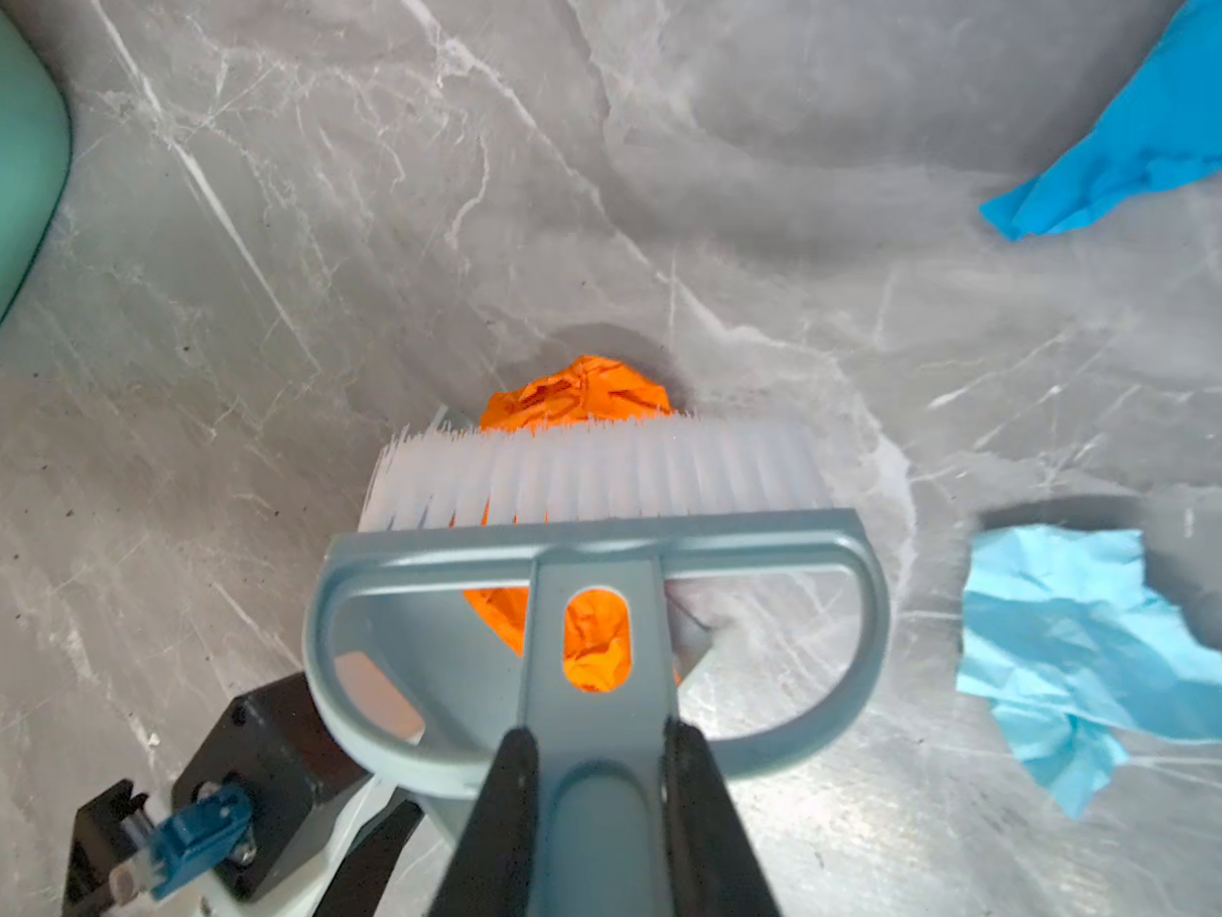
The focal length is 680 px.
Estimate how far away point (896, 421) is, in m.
0.213
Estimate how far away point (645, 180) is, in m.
0.240
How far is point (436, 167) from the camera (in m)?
0.271
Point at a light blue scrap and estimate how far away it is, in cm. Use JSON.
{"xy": [1084, 656], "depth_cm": 18.3}
